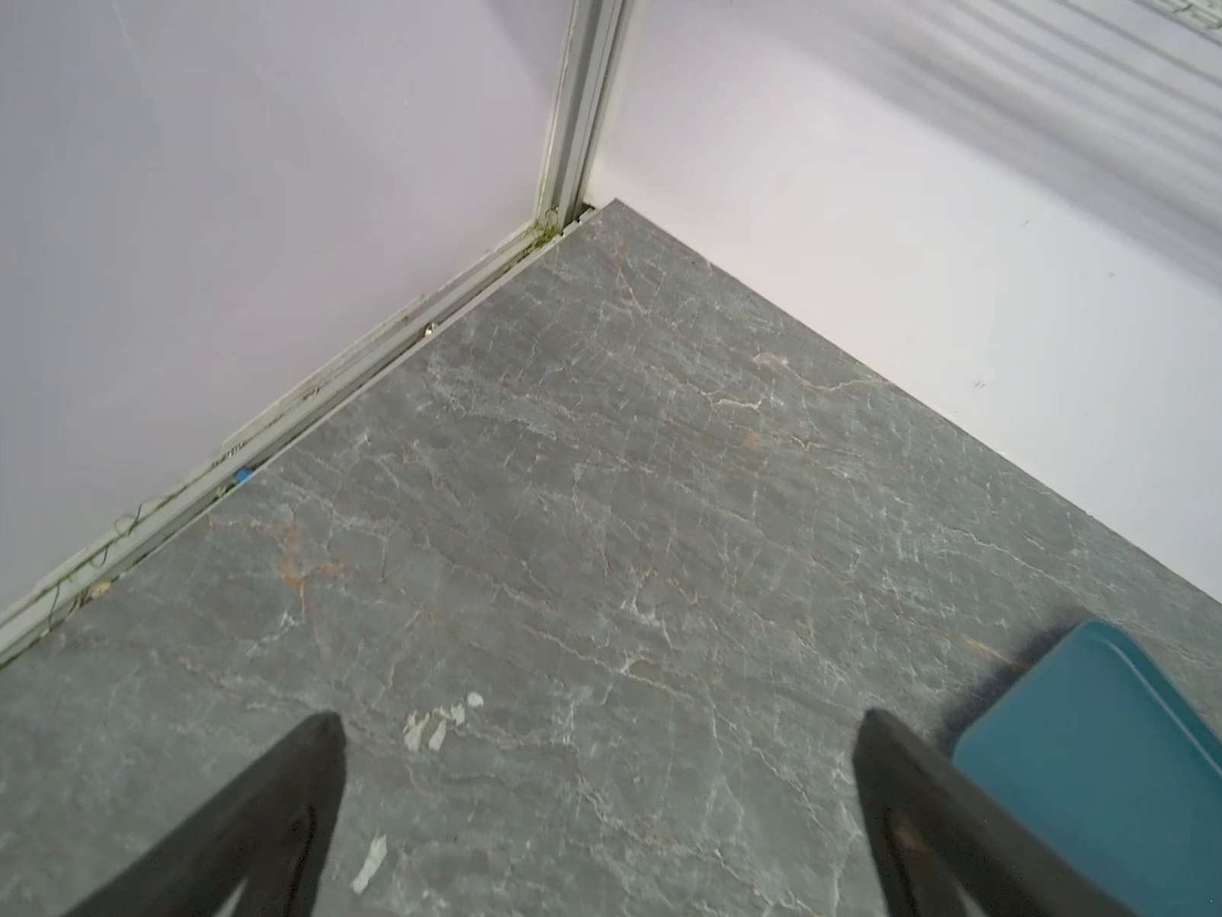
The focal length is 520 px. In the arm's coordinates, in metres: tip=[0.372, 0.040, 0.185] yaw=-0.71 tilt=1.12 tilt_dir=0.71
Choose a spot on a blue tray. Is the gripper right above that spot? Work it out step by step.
Blue tray: pixel (1096, 756)
Spot straight below the gripper: (479, 805)
Gap right in the picture ~ 0.366 m
Gap up in the picture ~ 0.026 m
Picture right, in the arm's axes = (cos(yaw), sin(yaw)) = (cos(-0.71), sin(-0.71)) = (0.758, -0.652)
Picture up, in the arm's axes = (-sin(yaw), cos(yaw)) = (0.652, 0.758)
Move = gap right * picture right + gap up * picture up = 0.366 * (0.758, -0.652) + 0.026 * (0.652, 0.758) = (0.294, -0.219) m
Goal = tip + move = (0.372, 0.040) + (0.294, -0.219) = (0.666, -0.179) m
Distance to move = sqrt(0.294**2 + (-0.219)**2) = 0.367 m
Lined up (within 0.02 m)? 0.367 >= 0.02, so no
